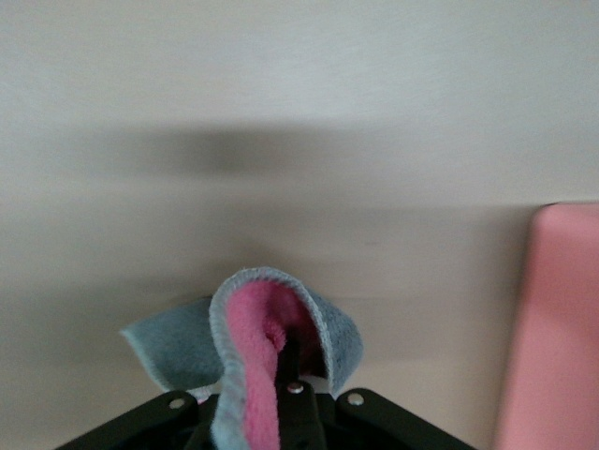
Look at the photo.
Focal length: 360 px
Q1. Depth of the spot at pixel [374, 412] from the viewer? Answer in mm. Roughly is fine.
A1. 103 mm.

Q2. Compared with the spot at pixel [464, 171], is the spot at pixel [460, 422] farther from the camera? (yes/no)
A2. Yes.

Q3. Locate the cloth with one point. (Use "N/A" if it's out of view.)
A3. [253, 342]

